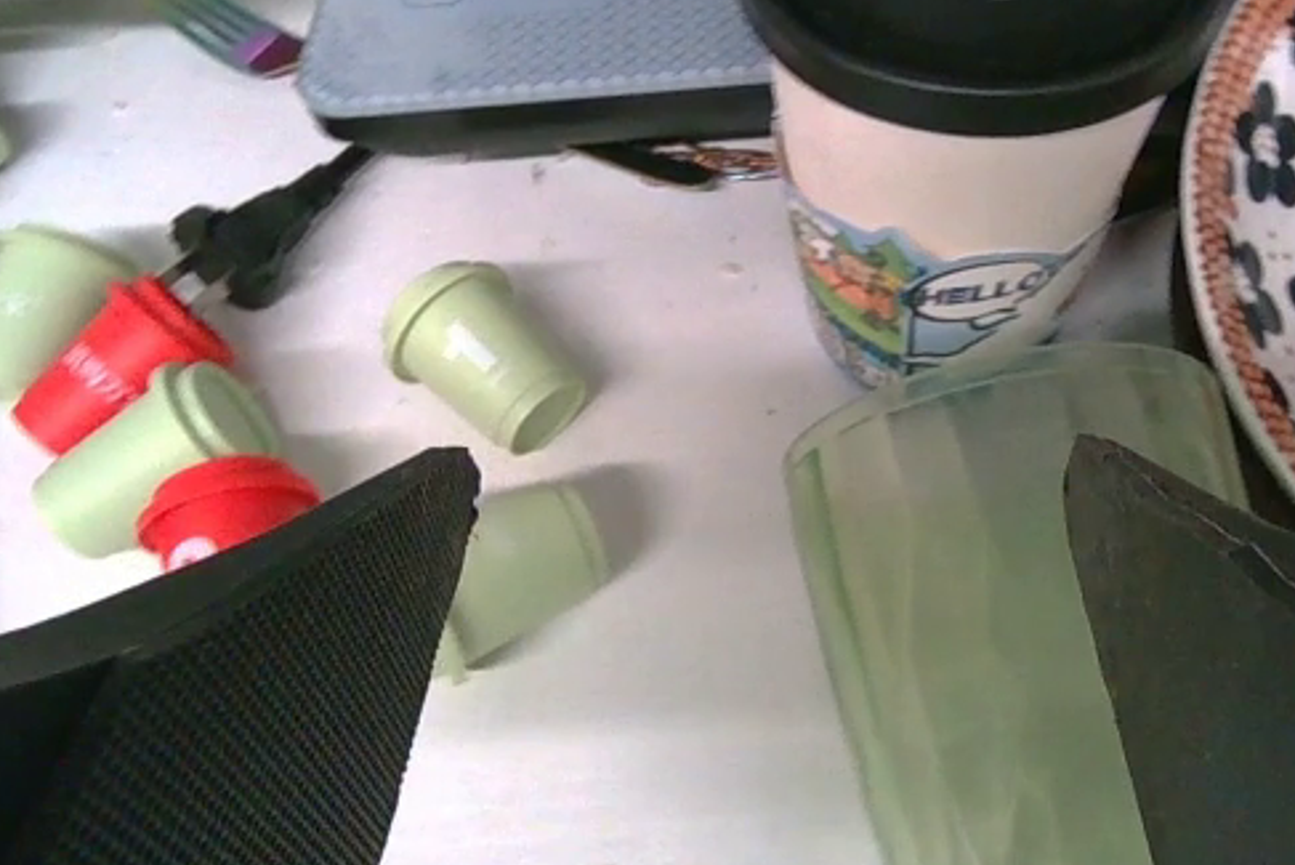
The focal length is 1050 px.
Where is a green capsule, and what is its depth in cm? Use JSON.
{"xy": [482, 349], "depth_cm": 24.0}
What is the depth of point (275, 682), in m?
0.094
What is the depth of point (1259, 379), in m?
0.196
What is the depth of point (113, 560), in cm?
24.2
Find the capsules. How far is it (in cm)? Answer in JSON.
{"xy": [525, 570], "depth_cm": 21.2}
